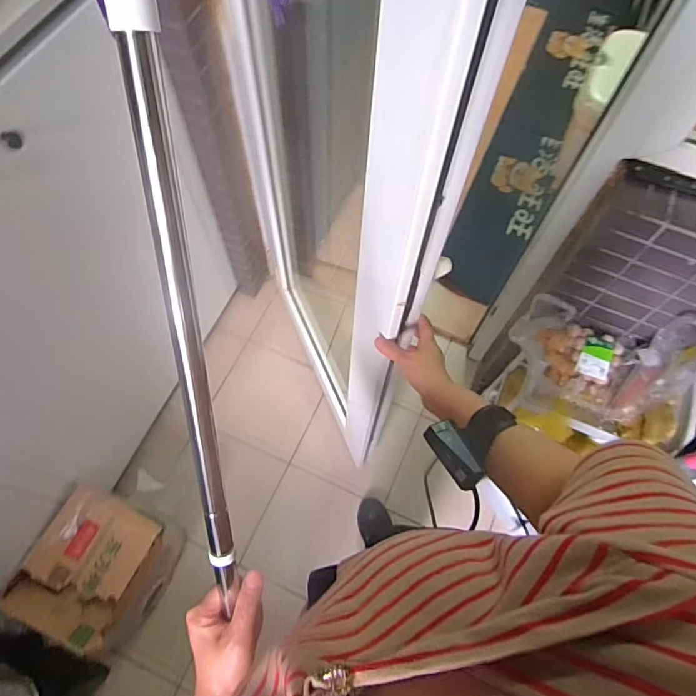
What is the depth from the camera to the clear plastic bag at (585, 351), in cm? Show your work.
Opposite edges: (509, 335), (637, 362)
Actual size across the line of sight ≈ 25.7 cm
Apparent size = √((637 - 509)² + (362 - 335)²) = 131 px
Focal length ≈ 500 px
Distance from the camera = focal length · actual size / apparent size = 500 · 25.7 / 131 = 98.1 cm
